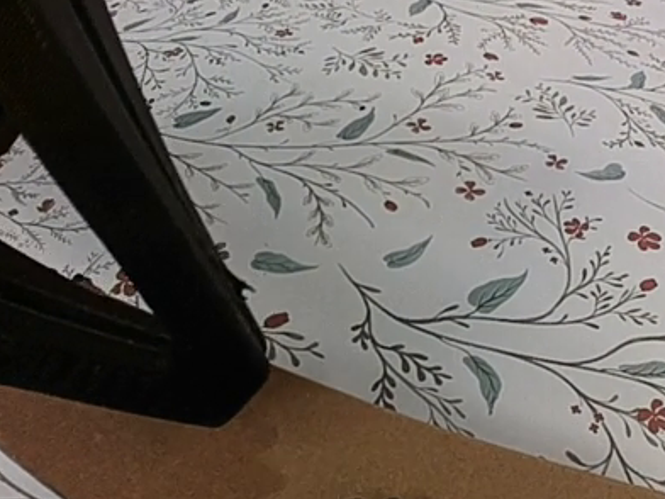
**Please tell me the depth of the point at (x=177, y=218) as seen from the camera. No need to be exact. Answer in a sentence.**
The depth of the point at (x=177, y=218) is 8 cm.

**Quick one: depth of the point at (x=345, y=214)? No need to be exact. Answer in a sentence.**
The point at (x=345, y=214) sits 29 cm from the camera.

**I'm wondering how far the point at (x=260, y=155) is from the point at (x=26, y=367). No need to be exact. Answer in a sentence.**
The segment joining the point at (x=26, y=367) and the point at (x=260, y=155) has a length of 27 cm.

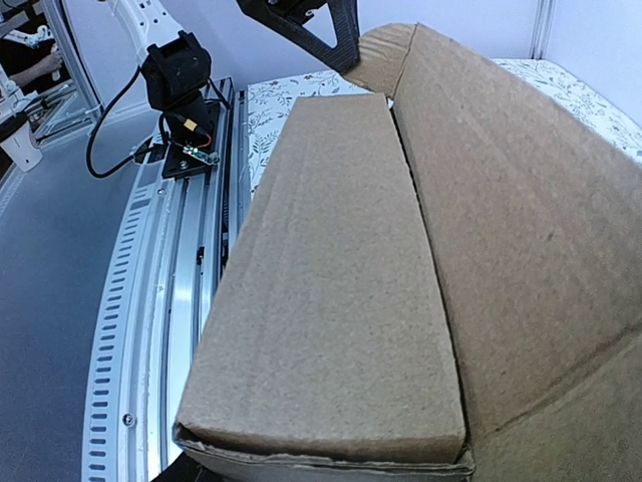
**Please tell me the depth of the point at (x=165, y=427) as seen from the camera. No need to be exact. Answer in a sentence.**
The depth of the point at (x=165, y=427) is 22 cm.

**Quick one: depth of the point at (x=398, y=301)? No need to be exact. Answer in a sentence.**
The point at (x=398, y=301) sits 7 cm from the camera.

**I'm wondering how far the point at (x=53, y=126) is from the point at (x=165, y=427). No need to be exact. Answer in a sentence.**
The segment joining the point at (x=165, y=427) and the point at (x=53, y=126) has a length of 84 cm.

